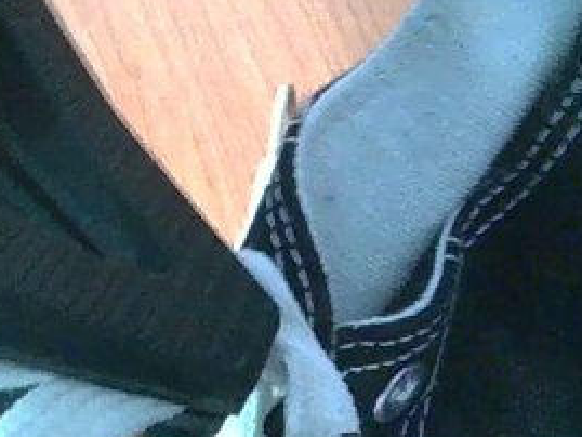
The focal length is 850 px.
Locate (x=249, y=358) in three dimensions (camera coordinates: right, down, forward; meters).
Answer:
(-0.004, 0.015, 0.091)

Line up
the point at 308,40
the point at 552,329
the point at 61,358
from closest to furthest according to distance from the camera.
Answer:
the point at 61,358 < the point at 552,329 < the point at 308,40

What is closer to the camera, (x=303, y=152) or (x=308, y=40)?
(x=303, y=152)

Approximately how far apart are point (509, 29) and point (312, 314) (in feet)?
0.146

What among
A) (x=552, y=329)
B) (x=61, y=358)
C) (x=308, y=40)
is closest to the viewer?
(x=61, y=358)

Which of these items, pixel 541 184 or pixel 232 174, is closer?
pixel 541 184

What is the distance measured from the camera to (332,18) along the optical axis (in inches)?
7.52

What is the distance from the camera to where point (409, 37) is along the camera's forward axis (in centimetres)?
11.3

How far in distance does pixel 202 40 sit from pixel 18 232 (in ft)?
0.495

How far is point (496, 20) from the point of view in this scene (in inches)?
4.27

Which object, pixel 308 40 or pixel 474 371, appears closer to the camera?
pixel 474 371

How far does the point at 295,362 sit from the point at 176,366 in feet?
0.058

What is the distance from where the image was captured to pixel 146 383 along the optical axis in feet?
0.284

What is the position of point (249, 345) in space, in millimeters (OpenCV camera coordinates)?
(-5, 14, 93)

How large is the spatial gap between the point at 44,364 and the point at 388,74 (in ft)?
0.198

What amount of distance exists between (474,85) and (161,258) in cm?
4.9

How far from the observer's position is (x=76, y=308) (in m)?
0.081

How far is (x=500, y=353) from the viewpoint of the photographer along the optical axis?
0.386 feet

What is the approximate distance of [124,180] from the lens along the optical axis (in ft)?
0.315

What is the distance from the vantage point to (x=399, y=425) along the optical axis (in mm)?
121

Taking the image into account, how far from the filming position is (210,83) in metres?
0.218

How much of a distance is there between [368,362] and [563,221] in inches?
1.24

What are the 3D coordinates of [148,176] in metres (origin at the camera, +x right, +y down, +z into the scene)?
(-0.017, -0.005, 0.099)
